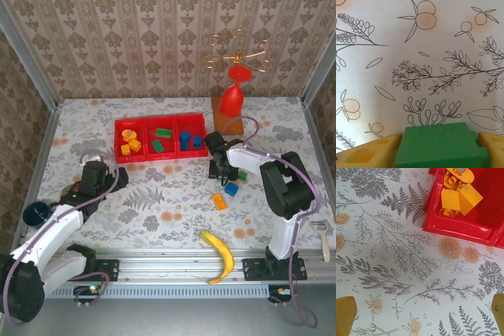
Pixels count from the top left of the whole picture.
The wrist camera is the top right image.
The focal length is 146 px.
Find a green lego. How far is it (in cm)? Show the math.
Location: (439, 148)
Opposite edges: (399, 148), (484, 148)
Size in pixels = 484 - 399 = 85 px
Real size ≈ 4.4 cm
Depth = focal length * real size / size in pixels = 146 * 4.4 / 85 = 7.6 cm
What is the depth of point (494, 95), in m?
0.091
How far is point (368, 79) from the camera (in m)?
0.084
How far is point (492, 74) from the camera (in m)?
0.088
